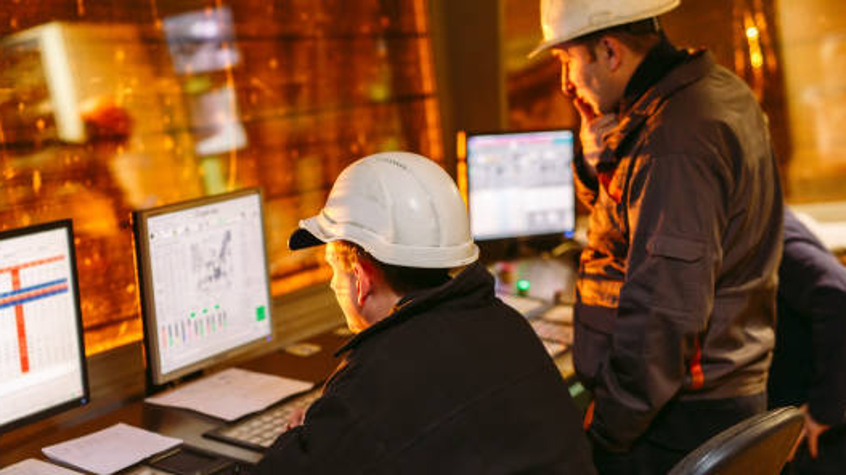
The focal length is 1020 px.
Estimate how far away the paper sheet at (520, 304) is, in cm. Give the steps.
Endpoints: (497, 295), (549, 306)
Real size ≈ 16.5 cm
Apparent size = √((549 - 497)² + (306 - 295)²) = 53 px
Distance = focal length × real size / apparent size = 1020 × 16.5 / 53 = 317.5 cm
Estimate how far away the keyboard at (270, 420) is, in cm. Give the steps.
Endpoints: (205, 437), (322, 389)
Real size ≈ 27.6 cm
Apparent size = √((322 - 205)² + (437 - 389)²) = 126 px
Distance = focal length × real size / apparent size = 1020 × 27.6 / 126 = 223.4 cm
